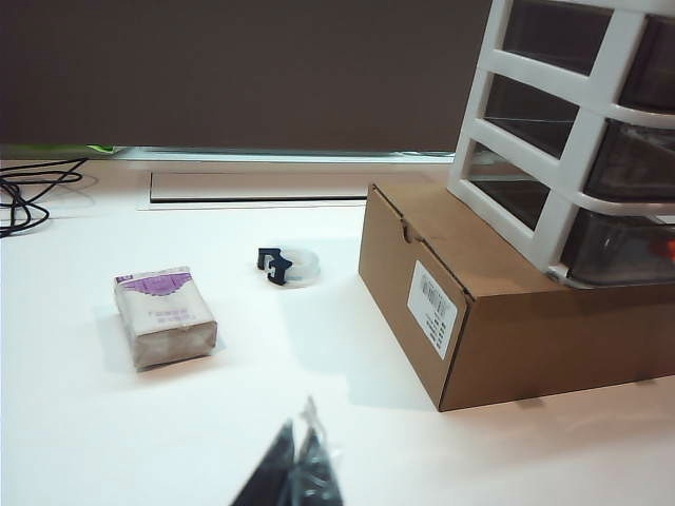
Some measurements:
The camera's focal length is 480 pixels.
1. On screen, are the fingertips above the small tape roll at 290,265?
no
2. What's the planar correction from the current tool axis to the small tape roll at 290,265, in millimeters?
44 mm left / 136 mm down
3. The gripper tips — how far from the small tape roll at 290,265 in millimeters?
335 mm
